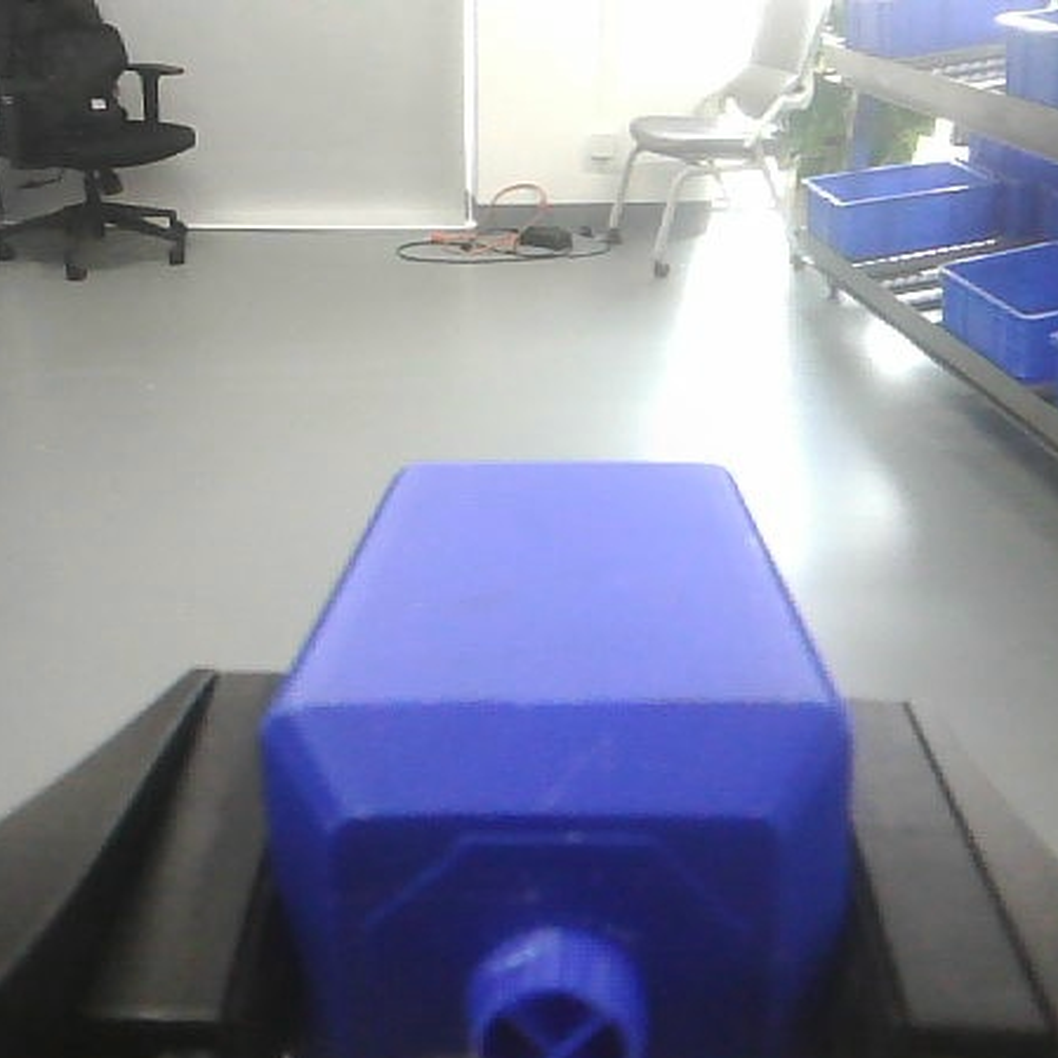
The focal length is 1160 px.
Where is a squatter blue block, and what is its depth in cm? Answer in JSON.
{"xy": [557, 724], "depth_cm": 8.1}
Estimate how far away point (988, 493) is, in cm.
245.3
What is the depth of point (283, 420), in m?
2.763
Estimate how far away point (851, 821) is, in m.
0.089
